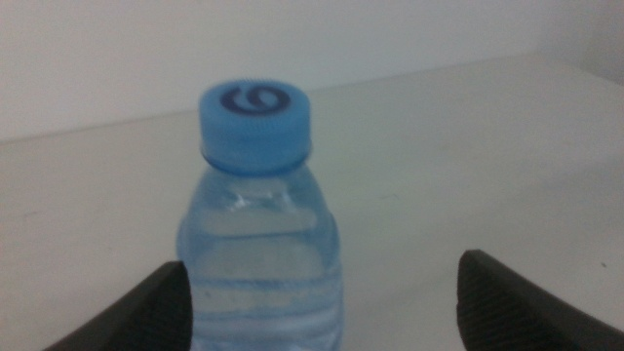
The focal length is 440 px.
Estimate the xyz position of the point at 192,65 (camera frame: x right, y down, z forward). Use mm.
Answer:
(-127, -114, 451)

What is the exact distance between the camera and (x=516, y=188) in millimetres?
394

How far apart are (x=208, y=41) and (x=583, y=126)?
0.436m

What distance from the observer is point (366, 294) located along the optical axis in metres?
0.278

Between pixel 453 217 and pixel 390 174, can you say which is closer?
pixel 453 217

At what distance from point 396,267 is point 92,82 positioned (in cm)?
32.6

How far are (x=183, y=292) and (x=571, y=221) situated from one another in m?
0.344

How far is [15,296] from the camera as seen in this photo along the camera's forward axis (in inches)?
10.28

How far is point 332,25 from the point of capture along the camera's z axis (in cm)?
50.3

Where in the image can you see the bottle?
(260, 254)

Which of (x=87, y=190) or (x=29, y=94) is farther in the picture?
(x=29, y=94)

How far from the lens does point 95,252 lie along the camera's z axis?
296mm

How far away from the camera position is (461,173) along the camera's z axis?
41.2 cm

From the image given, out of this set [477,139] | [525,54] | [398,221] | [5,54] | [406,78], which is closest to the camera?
[398,221]

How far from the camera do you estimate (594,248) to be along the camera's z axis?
0.331 meters

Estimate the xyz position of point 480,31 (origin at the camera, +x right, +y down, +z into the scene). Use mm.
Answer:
(229, -204, 621)

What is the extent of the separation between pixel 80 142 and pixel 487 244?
0.367 metres

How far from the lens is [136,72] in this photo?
0.429 metres
